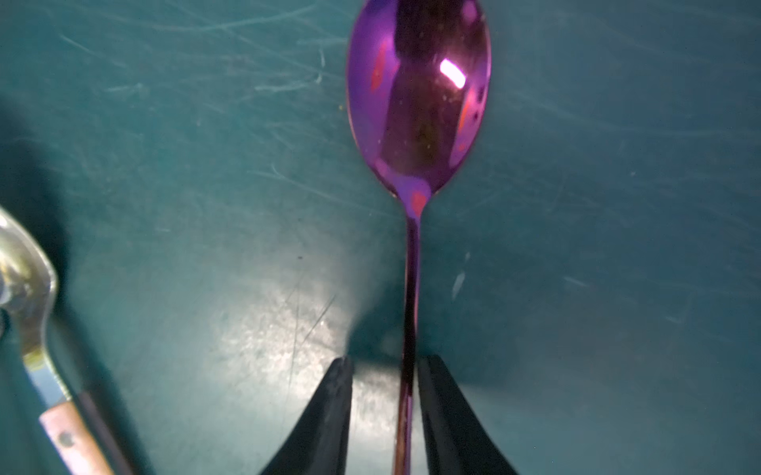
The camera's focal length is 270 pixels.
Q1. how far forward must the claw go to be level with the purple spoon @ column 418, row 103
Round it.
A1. 0.02 meters

